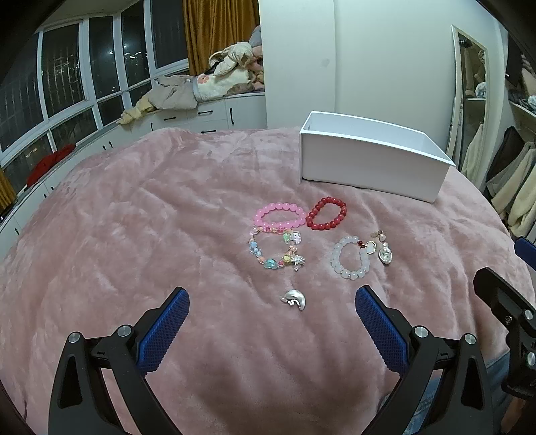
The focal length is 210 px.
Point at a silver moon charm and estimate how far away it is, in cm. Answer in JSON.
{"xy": [386, 256], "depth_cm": 24.9}
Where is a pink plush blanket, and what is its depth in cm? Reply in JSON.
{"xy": [151, 216], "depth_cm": 31.6}
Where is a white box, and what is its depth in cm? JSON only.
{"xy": [356, 151], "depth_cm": 30.1}
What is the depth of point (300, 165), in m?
0.349
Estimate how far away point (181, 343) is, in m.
0.179
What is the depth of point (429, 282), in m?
0.202
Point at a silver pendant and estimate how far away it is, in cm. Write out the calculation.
Pixel: (293, 296)
Endpoints: (285, 293), (305, 303)
Size in pixels = √((305 - 285)² + (303 - 293)²) = 22 px
Physical size ≈ 2.5 cm
Distance = focal length · physical size / size in pixels = 210 · 2.5 / 22 = 23.9 cm
